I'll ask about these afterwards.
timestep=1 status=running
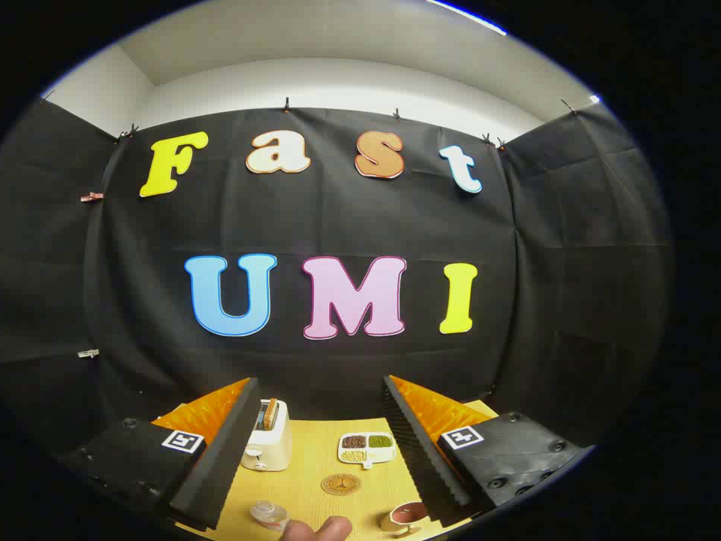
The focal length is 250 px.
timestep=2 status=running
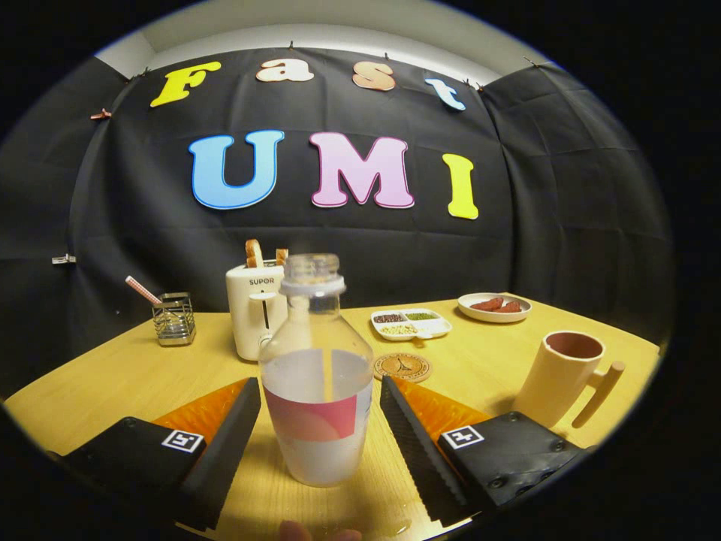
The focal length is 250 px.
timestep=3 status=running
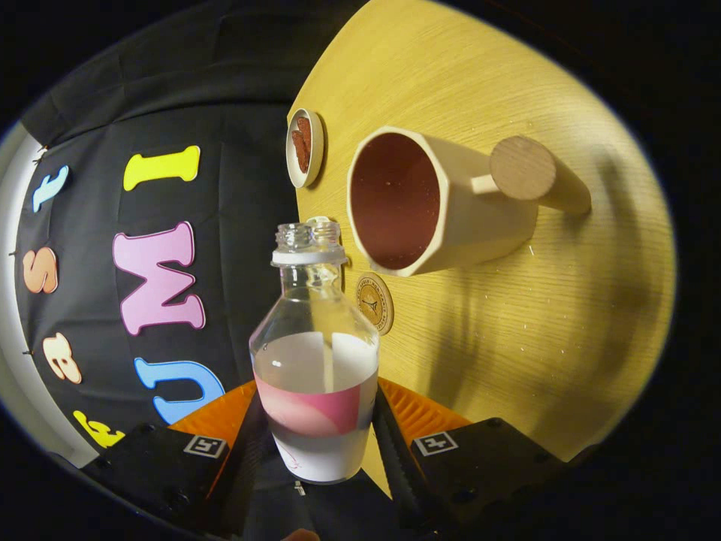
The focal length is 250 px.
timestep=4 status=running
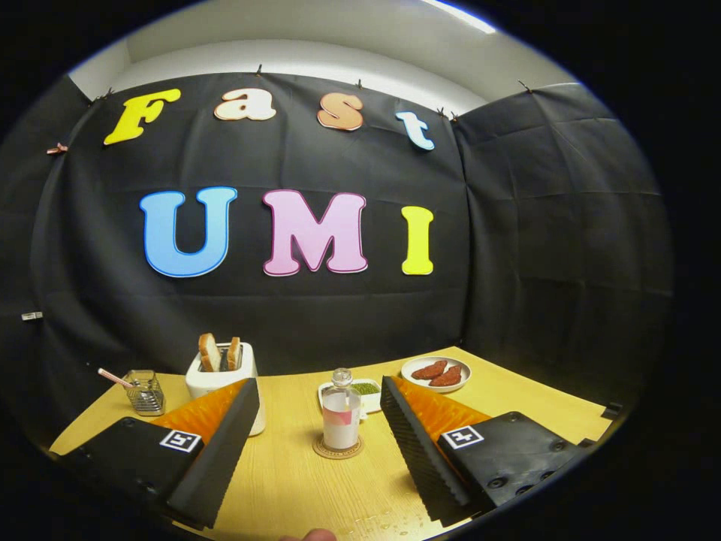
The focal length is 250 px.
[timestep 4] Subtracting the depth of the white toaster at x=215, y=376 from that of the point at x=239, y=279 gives 0.322 m.
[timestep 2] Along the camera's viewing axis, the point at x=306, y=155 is 0.658 m out.
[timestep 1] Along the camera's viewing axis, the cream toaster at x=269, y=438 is 0.367 m out.
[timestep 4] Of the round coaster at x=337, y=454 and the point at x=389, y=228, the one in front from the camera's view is the round coaster at x=337, y=454.
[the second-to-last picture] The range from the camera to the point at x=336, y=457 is 0.098 m.
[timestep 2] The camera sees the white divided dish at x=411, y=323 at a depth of 0.467 m.
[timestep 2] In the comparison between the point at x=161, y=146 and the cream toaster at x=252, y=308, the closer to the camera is the cream toaster at x=252, y=308.
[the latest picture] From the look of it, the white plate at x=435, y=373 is 0.589 m from the camera.
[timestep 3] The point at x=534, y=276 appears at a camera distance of 0.165 m.
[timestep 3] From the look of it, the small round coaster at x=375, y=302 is 0.354 m from the camera.
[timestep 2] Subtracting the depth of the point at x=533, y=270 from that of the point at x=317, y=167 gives -0.240 m.
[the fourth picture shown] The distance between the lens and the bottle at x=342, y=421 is 0.286 m.
